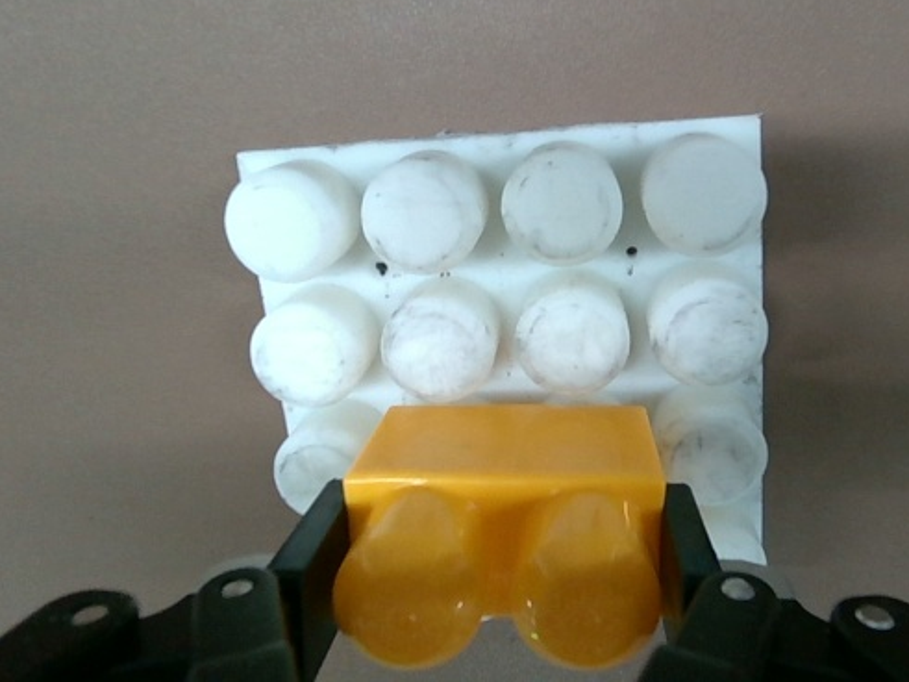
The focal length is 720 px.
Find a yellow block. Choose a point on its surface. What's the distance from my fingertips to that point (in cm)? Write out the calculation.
Where the fingertips would meet: pixel (508, 516), depth ≈ 16.4 cm
Yellow block: pixel (517, 510), depth ≈ 13.5 cm
Forward = object depth - fingertip depth = 13.5 - 16.4 = -2.9 cm
Right of the fingertips ≈ 0.4 cm
Down from the fingertips ≈ -1.2 cm
Distance = √(forward² + right² + down²) = √((-2.9)² + 0.4² + (-1.2)²) = 3.2 cm
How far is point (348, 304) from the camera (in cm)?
17.3
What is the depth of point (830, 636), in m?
0.107
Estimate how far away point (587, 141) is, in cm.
16.8
